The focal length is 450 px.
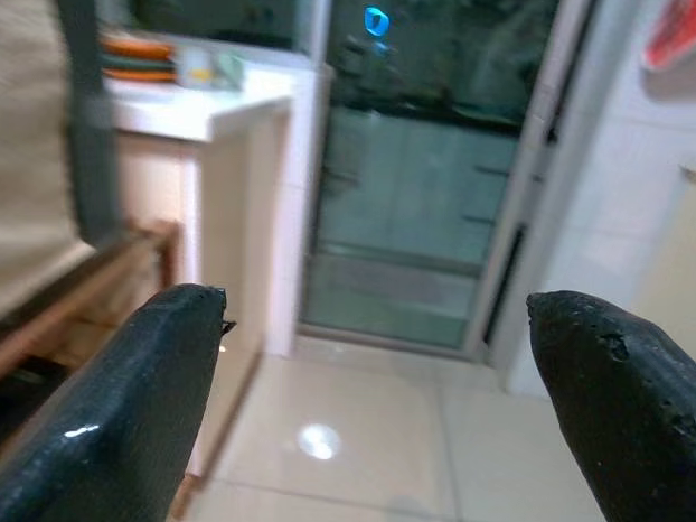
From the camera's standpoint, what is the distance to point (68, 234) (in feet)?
1.472

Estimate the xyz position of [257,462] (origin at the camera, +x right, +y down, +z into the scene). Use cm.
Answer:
(-20.0, 44.6, 100.5)

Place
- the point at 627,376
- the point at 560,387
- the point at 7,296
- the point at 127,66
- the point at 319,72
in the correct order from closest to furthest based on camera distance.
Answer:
the point at 627,376, the point at 560,387, the point at 7,296, the point at 127,66, the point at 319,72

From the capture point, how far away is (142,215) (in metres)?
0.685

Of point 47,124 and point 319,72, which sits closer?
point 47,124

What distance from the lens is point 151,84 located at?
2.754 feet

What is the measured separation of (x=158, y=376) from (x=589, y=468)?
7.3 cm

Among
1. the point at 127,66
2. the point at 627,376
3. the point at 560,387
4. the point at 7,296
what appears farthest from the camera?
the point at 127,66

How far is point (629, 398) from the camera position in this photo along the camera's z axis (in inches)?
2.67

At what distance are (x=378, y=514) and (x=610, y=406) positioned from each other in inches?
38.69

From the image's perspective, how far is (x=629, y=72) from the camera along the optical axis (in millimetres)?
909

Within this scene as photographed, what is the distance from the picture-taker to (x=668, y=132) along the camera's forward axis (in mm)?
930

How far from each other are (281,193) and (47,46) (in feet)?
2.437

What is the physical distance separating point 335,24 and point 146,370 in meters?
1.162

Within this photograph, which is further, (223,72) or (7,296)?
(223,72)

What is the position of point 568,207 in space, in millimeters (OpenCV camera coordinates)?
(516, -124, 1059)

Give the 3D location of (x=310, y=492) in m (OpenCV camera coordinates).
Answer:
(-0.079, 0.485, 0.951)

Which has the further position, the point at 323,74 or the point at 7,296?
the point at 323,74

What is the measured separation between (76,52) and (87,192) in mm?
135

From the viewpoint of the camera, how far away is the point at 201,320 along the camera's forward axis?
3.32 inches

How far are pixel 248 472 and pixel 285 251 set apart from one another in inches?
20.60

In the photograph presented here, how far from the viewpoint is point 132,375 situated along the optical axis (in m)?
0.062

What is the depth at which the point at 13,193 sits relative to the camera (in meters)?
0.374
